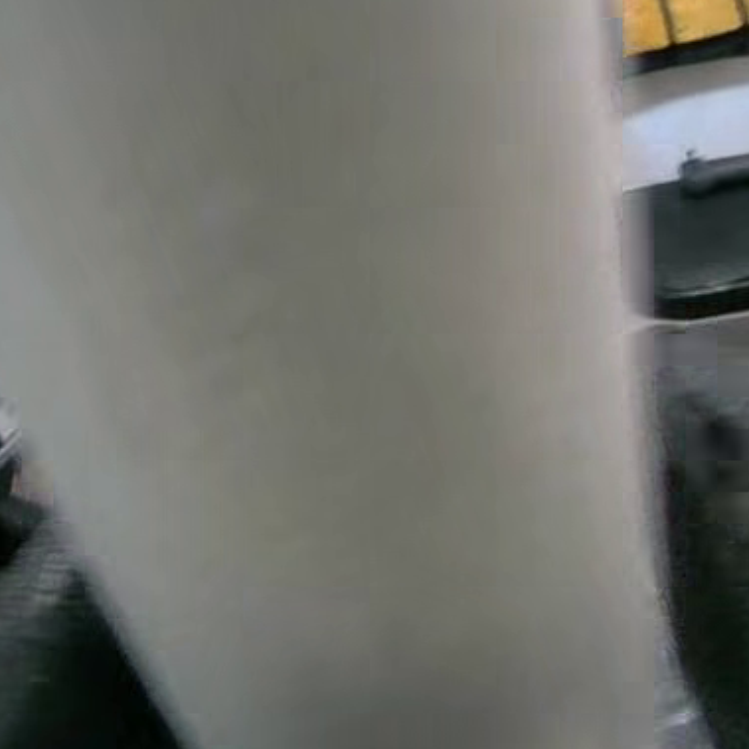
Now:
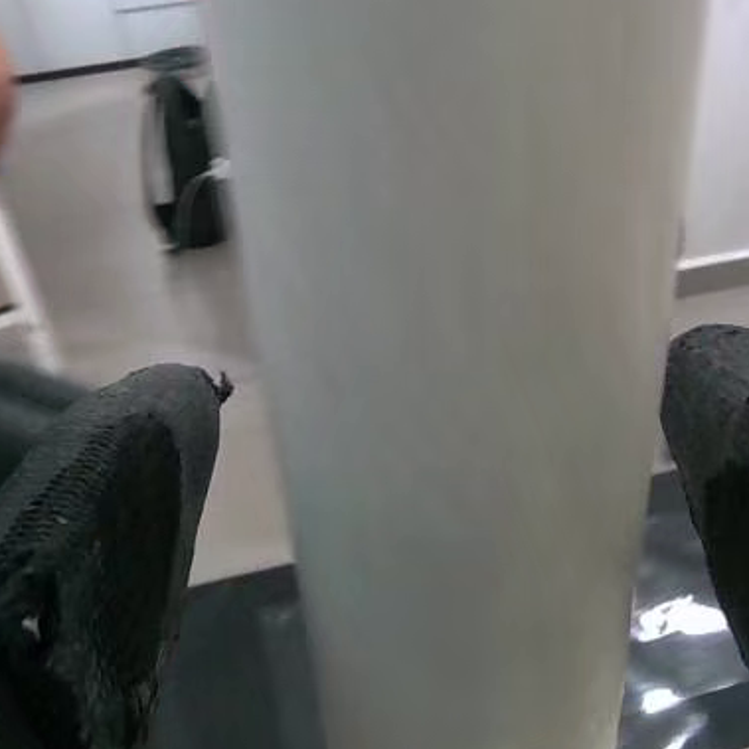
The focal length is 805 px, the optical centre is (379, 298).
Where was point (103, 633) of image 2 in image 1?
on the gripper
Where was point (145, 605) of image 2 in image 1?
on the gripper
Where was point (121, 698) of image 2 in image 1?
on the gripper
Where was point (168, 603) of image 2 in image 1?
on the gripper
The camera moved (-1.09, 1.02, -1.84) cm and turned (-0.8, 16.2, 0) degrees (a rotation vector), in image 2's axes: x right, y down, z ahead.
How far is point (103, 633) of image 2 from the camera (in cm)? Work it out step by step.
In image 1: it moves with the camera, so can't triangulate
Depth ≈ 6.9 cm
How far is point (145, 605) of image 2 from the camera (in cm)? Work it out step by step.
In image 1: it moves with the camera, so can't triangulate
Depth ≈ 7.6 cm
